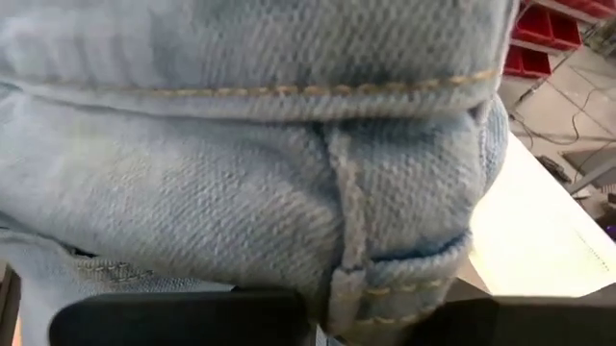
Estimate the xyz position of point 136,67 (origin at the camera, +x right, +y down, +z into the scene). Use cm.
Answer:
(-3.4, -2.1, 6.0)

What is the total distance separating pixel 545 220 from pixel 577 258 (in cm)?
6.8

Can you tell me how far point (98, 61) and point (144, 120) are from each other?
1.5cm

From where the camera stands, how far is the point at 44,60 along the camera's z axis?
0.209ft

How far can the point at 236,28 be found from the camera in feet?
0.175

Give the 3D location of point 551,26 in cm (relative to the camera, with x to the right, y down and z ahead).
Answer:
(219.4, -134.6, 279.8)

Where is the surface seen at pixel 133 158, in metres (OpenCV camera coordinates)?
(-0.035, -0.003, 0.062)

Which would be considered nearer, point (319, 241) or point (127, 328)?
point (127, 328)

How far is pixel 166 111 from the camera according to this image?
0.061 meters

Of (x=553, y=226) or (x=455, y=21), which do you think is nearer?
(x=455, y=21)

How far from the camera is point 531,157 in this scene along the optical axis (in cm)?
53.5

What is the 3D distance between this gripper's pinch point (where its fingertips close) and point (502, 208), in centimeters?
57.8

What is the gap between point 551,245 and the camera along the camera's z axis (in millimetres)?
502

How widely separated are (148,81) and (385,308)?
6.3 centimetres

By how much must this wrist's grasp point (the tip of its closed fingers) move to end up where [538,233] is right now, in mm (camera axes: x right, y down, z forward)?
(374, 80, 410)

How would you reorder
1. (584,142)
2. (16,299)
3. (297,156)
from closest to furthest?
(297,156) < (16,299) < (584,142)

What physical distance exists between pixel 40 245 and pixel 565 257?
0.634 metres

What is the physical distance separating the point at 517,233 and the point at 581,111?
4.331 meters

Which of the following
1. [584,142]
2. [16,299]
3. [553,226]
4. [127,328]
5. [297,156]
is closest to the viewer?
[127,328]

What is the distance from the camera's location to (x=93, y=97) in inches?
2.54

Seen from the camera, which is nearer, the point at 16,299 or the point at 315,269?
the point at 315,269

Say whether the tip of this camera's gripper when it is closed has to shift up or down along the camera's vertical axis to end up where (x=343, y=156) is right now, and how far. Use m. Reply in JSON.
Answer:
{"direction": "up", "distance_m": 0.022}

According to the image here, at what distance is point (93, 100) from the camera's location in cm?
6.5

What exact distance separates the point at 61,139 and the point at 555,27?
382.6 cm

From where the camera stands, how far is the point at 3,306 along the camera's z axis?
350mm

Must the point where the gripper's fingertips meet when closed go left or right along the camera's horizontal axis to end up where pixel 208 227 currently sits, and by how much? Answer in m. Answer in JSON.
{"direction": "left", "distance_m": 0.029}

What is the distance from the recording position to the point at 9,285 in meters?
0.362
